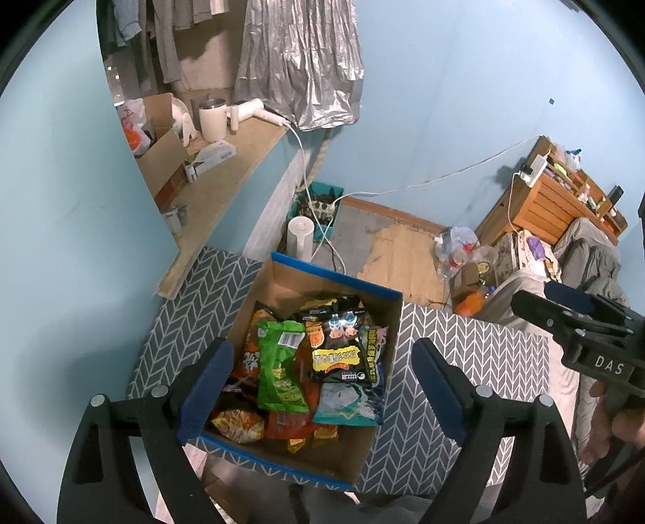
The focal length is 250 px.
Operator: closer to camera: the grey chevron-patterned table seen at (476, 355) or the white jug seen at (300, 238)?
Options: the white jug | the grey chevron-patterned table
Robot: the grey chevron-patterned table
Operator: closer to camera: pixel (153, 102) or pixel (252, 181)?
Options: pixel (153, 102) | pixel (252, 181)
Robot: pixel (153, 102)
Operator: closer to camera: pixel (114, 318) or the wooden ledge seen at (226, 177)?
Options: pixel (114, 318) | the wooden ledge seen at (226, 177)
Robot: pixel (114, 318)
Operator: closer to camera: pixel (383, 447) or pixel (442, 165)?
Options: pixel (442, 165) | pixel (383, 447)
Robot: pixel (383, 447)
Operator: closer to camera: pixel (459, 86) or pixel (294, 188)?
Options: pixel (459, 86) | pixel (294, 188)
Robot: pixel (459, 86)
Operator: How far apart are the grey chevron-patterned table seen at (476, 355) and the white jug seen at (300, 238) in real space, point to point?
Options: 86.9 cm | 39.9 cm | 8.4 cm | 18.3 cm
Robot: 86.9 cm
